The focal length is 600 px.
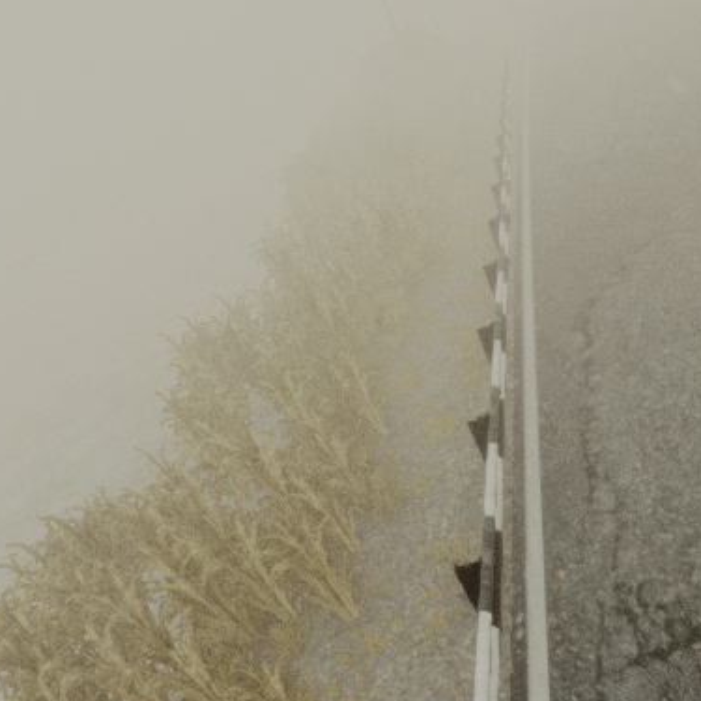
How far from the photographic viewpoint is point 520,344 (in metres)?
9.00

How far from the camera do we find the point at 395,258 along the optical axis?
41.7 ft

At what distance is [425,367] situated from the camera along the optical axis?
9967 millimetres

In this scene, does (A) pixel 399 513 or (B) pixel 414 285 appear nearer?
(A) pixel 399 513

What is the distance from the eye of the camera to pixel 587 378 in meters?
7.50

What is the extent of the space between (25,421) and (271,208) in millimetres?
16390

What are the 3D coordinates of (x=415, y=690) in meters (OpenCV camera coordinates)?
(0.59, 3.08, 5.09)

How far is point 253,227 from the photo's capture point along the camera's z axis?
29.4 m

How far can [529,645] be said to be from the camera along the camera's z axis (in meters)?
4.85

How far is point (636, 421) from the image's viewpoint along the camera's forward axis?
255 inches

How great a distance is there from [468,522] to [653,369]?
2819 mm

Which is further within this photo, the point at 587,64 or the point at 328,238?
the point at 587,64

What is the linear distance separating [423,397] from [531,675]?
4.98 metres

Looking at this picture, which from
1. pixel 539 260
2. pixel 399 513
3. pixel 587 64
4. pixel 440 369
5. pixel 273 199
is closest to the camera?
pixel 399 513

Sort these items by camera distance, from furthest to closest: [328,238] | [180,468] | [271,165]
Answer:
[271,165]
[328,238]
[180,468]

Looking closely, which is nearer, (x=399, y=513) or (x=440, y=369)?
(x=399, y=513)

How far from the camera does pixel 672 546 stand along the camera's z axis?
198 inches

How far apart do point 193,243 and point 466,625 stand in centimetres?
3070

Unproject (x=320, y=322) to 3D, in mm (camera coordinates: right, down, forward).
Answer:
(-537, -444, 10615)

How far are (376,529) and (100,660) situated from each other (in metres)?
3.40
